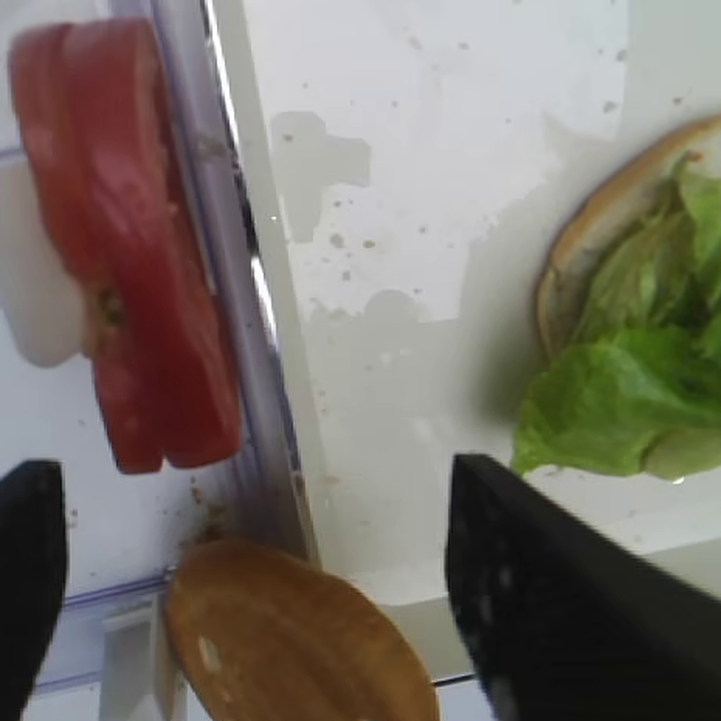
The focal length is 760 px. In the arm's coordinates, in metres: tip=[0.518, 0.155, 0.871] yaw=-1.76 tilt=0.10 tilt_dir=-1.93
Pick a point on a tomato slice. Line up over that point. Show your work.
Tomato slice: pixel (87, 84)
Where the gripper would land: (241, 419)
Gap right in the image ≈ -0.024 m
Gap up in the image ≈ 0.063 m
Image right, in the arm's axes = (cos(yaw), sin(yaw)) = (cos(-1.76), sin(-1.76)) = (-0.188, -0.982)
Image up, in the arm's axes = (-sin(yaw), cos(yaw)) = (0.982, -0.188)
Move = gap right · image right + gap up · image up = -0.024 · (-0.188, -0.982) + 0.063 · (0.982, -0.188) = (0.066, 0.012) m
Target = tip + move = (0.518, 0.155) + (0.066, 0.012) = (0.584, 0.167) m
Distance to move = √(0.066² + 0.012²) = 0.067 m
Lined up already (within 0.02 m)? 0.067 ≥ 0.02, so no
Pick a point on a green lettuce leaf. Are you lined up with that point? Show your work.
Green lettuce leaf: pixel (645, 391)
Where the gripper would land: (241, 419)
Gap right in the image ≈ 0.094 m
Gap up in the image ≈ -0.007 m (measured parallel to the ground, though from here the point appears above the landing spot)
Image right, in the arm's axes = (cos(yaw), sin(yaw)) = (cos(-1.76), sin(-1.76)) = (-0.188, -0.982)
Image up, in the arm's axes = (-sin(yaw), cos(yaw)) = (0.982, -0.188)
Move = gap right · image right + gap up · image up = 0.094 · (-0.188, -0.982) + (-0.007) · (0.982, -0.188) = (-0.025, -0.091) m
Target = tip + move = (0.518, 0.155) + (-0.025, -0.091) = (0.493, 0.064) m
Distance to move = √((-0.025)² + (-0.091)²) = 0.094 m
Lined up (within 0.02 m)? 0.094 ≥ 0.02, so no
